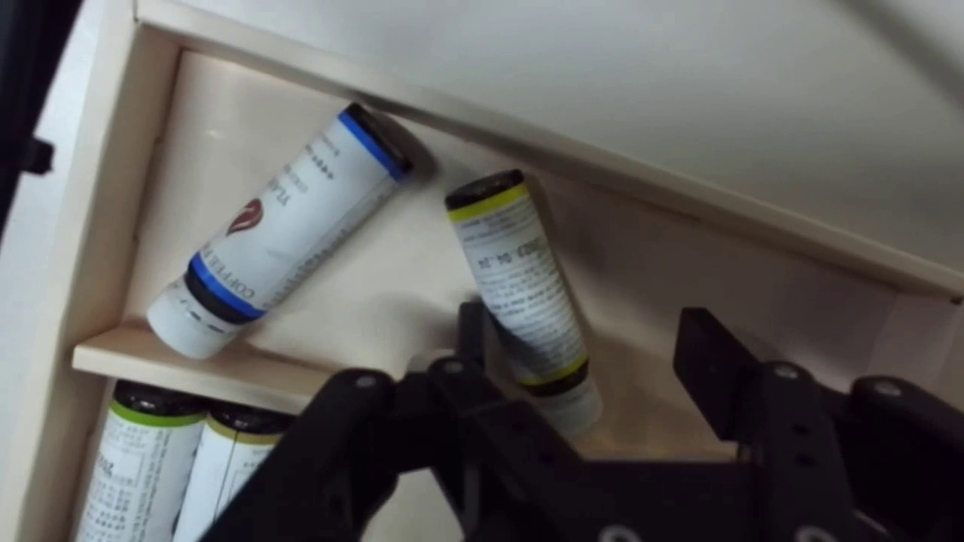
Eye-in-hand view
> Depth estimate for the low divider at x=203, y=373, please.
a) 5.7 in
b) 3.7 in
a
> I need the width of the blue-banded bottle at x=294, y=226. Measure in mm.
24 mm
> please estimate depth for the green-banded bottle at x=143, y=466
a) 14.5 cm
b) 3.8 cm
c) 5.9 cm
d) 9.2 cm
a
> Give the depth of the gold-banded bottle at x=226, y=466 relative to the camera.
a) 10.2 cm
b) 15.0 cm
b
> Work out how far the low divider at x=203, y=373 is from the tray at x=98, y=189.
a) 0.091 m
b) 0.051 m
b
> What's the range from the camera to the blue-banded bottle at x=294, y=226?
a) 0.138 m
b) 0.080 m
a
